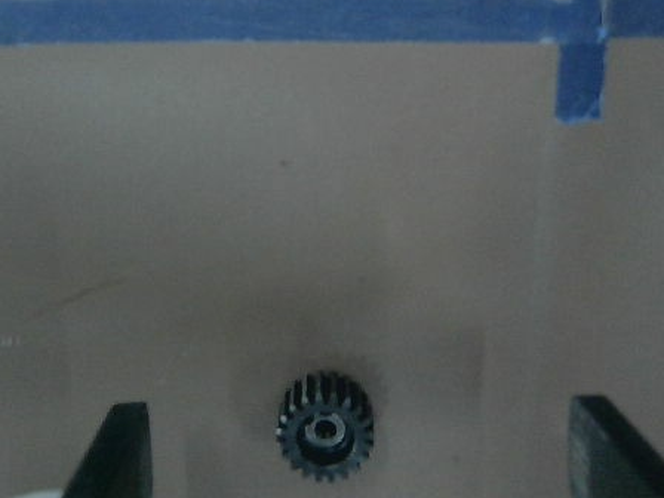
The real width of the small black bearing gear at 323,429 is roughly 2 centimetres.
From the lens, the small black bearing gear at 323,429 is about 16 centimetres away.
